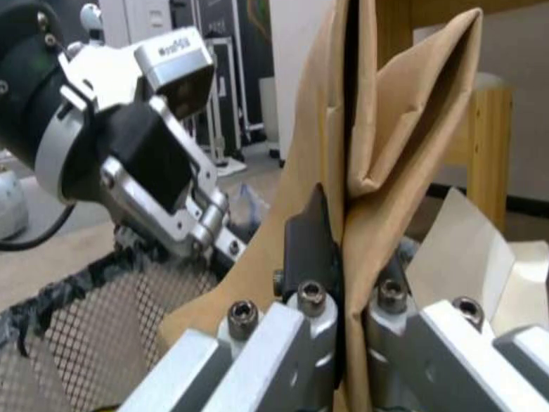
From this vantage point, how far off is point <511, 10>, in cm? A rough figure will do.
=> Looks like 111 cm.
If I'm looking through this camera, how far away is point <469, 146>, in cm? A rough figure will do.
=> Maybe 80 cm.
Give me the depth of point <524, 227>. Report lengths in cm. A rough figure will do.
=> Estimated at 114 cm.
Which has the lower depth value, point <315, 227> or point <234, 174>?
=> That's point <315, 227>.
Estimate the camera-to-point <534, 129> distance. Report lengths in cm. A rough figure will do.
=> The depth is 120 cm.
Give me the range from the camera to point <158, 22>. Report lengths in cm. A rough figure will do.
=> Estimated at 233 cm.
